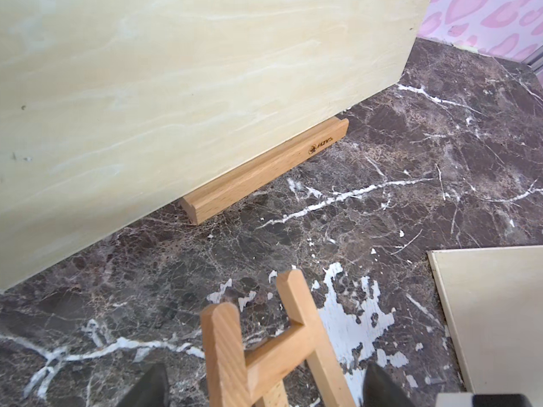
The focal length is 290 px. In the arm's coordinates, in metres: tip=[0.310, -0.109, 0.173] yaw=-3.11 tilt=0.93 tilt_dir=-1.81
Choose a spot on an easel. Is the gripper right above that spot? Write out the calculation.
Easel: pixel (284, 352)
Spot straight below the gripper: (241, 370)
Gap right in the picture ≈ 0.032 m
Gap up in the picture ≈ 0.006 m
Picture right, in the arm's axes = (cos(yaw), sin(yaw)) = (cos(-3.11), sin(-3.11)) = (-1.000, -0.032)
Picture up, in the arm's axes = (-sin(yaw), cos(yaw)) = (0.032, -1.000)
Move = gap right × picture right + gap up × picture up = 0.032 × (-1.000, -0.032) + 0.006 × (0.032, -1.000) = (-0.032, -0.007) m
Target = tip + move = (0.310, -0.109) + (-0.032, -0.007) = (0.278, -0.116) m
Length of the move = √((-0.032)² + (-0.007)²) = 0.033 m
Lined up (within 0.02 m)? 0.033 ≥ 0.02, so no
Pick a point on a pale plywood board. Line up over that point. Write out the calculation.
Pale plywood board: pixel (107, 79)
Spot straight below the gripper: (241, 370)
Gap right in the picture ≈ -0.074 m
Gap up in the picture ≈ 0.125 m
Picture right, in the arm's axes = (cos(yaw), sin(yaw)) = (cos(-3.11), sin(-3.11)) = (-1.000, -0.032)
Picture up, in the arm's axes = (-sin(yaw), cos(yaw)) = (0.032, -1.000)
Move = gap right × picture right + gap up × picture up = -0.074 × (-1.000, -0.032) + 0.125 × (0.032, -1.000) = (0.078, -0.123) m
Target = tip + move = (0.310, -0.109) + (0.078, -0.123) = (0.388, -0.232) m
Length of the move = √(0.078² + (-0.123)²) = 0.146 m
Lined up to begin with (within 0.02 m)? 0.146 ≥ 0.02, so no
